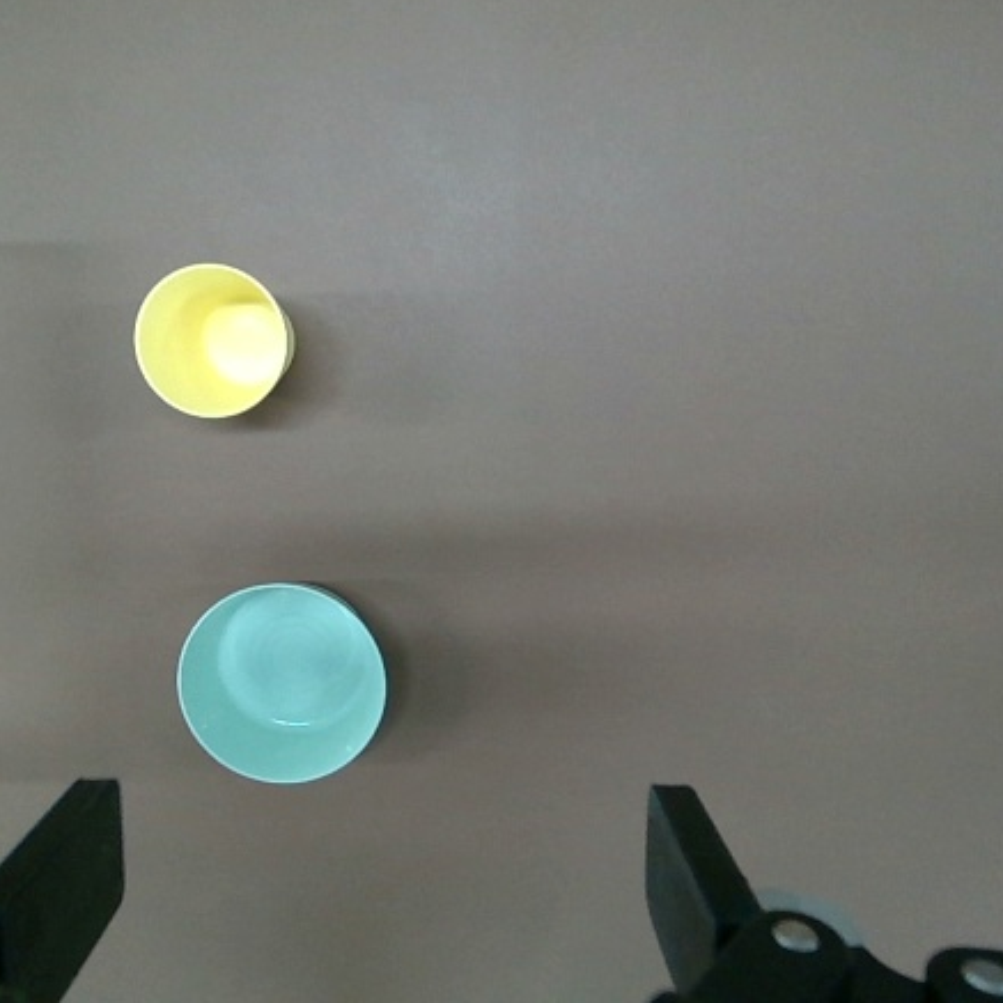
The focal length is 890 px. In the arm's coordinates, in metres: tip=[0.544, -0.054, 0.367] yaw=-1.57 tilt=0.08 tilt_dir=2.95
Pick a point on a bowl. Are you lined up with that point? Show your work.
Bowl: at (281, 685)
Where the gripper would land: (437, 464)
Error right in the image ≈ -0.101 m
Error up in the image ≈ -0.138 m
Image right, in the arm's axes = (cos(yaw), sin(yaw)) = (cos(-1.57), sin(-1.57)) = (0.001, -1.000)
Image up, in the arm's axes = (-sin(yaw), cos(yaw)) = (1.000, 0.001)
Move = error right × image right + error up × image up = -0.101 × (0.001, -1.000) + (-0.138) × (1.000, 0.001) = (-0.138, 0.101) m
Target = tip + move = (0.544, -0.054) + (-0.138, 0.101) = (0.406, 0.047) m
Length of the move = √((-0.138)² + 0.101²) = 0.171 m
Lined up (within 0.02 m)? 0.171 ≥ 0.02, so no
